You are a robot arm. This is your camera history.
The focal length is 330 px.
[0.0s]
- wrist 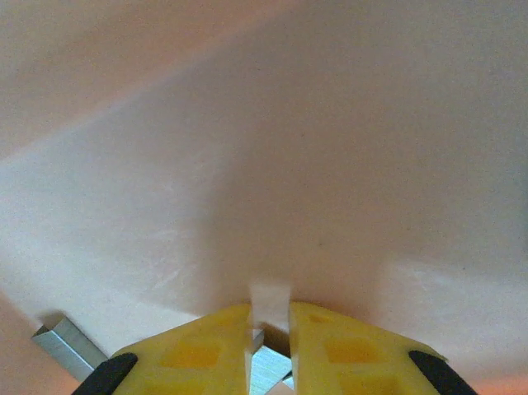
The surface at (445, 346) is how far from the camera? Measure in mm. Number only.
89

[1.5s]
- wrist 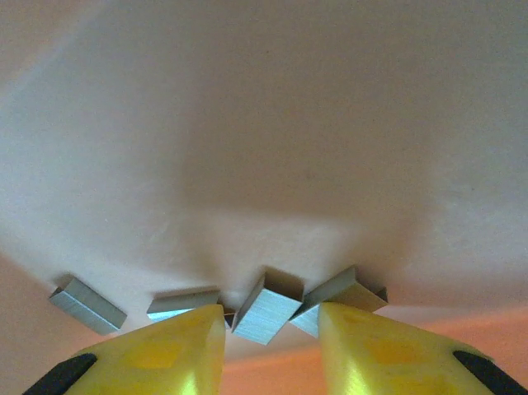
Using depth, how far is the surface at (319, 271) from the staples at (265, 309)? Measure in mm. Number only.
22

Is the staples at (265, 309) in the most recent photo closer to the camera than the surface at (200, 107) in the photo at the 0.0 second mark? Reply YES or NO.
NO

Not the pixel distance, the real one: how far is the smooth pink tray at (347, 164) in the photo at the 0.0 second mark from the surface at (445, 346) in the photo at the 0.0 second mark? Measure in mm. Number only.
61

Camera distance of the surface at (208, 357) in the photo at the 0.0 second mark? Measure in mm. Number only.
70

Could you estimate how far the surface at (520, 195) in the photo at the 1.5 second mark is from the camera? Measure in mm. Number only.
67

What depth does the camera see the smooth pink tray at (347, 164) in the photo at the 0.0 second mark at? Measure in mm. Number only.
70

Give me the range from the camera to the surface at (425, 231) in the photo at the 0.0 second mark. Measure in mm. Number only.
74

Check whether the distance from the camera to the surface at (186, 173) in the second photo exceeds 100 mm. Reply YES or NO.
NO

